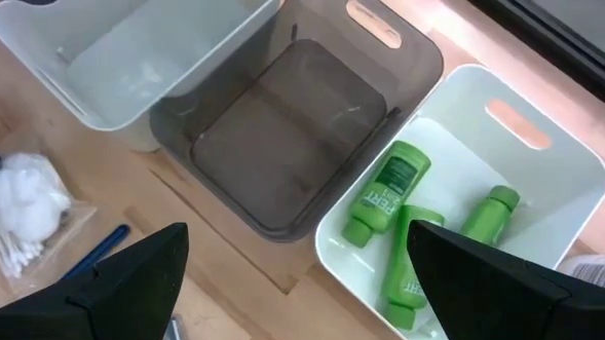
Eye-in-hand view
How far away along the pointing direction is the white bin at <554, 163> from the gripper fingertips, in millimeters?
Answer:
about 154 millimeters
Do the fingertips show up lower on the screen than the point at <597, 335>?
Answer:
no
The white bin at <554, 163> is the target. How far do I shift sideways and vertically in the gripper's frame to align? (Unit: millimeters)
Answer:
209 millimeters to the right; 21 millimeters down
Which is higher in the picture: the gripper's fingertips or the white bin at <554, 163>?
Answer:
the white bin at <554, 163>
